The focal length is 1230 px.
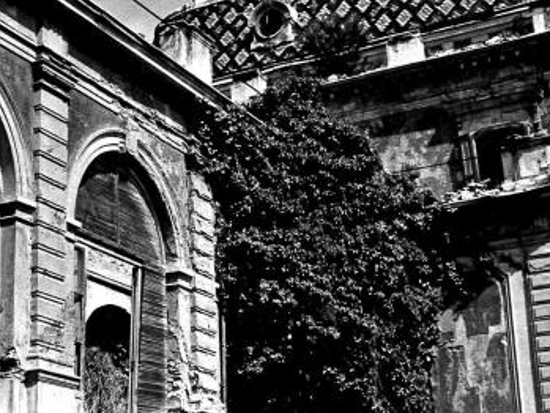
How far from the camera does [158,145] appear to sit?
53.6 ft

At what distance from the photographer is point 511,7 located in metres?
27.2

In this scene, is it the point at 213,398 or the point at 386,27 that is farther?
the point at 386,27

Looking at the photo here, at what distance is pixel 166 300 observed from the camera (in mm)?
16192

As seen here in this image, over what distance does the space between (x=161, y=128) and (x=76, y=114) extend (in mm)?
2006

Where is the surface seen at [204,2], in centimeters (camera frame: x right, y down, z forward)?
(-184, -529, 3179)

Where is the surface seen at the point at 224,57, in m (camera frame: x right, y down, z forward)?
(-1.23, -3.63, 29.89)

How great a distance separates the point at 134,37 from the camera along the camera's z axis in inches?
605

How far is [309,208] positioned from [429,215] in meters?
2.89

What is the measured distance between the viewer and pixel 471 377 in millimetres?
20792

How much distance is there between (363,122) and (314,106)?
4219 millimetres

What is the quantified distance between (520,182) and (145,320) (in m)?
8.48

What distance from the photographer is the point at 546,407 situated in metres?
20.1

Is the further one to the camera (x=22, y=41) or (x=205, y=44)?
(x=205, y=44)

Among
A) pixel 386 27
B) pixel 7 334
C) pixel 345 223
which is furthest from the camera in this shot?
pixel 386 27

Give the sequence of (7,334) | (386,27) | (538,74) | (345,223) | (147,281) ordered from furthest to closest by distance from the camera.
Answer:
1. (386,27)
2. (538,74)
3. (345,223)
4. (147,281)
5. (7,334)

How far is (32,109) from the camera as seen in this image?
45.5 feet

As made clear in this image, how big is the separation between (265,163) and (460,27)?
10.5 meters

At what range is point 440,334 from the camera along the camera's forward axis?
69.5 ft

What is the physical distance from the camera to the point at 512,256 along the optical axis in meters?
21.1

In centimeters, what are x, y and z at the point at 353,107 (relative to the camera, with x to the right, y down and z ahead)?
(156, -196, 2452)

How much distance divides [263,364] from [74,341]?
4332 millimetres

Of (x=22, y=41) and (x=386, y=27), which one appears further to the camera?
(x=386, y=27)
